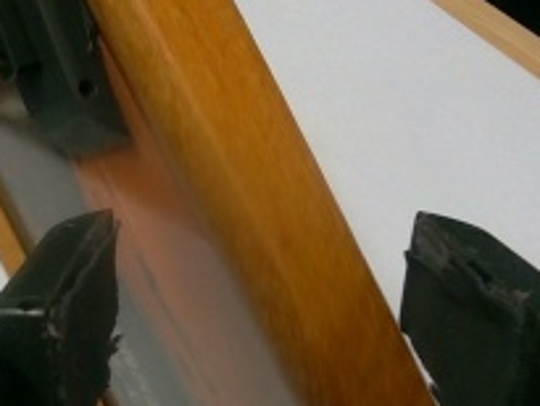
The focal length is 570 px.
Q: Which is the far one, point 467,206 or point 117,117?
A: Of point 467,206 and point 117,117, the one with the larger depth is point 467,206.
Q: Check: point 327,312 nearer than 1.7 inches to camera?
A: No.
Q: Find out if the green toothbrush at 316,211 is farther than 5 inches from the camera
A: There isn't a green toothbrush in this view.
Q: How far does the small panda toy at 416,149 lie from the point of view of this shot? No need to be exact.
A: I can't find the small panda toy in this picture.
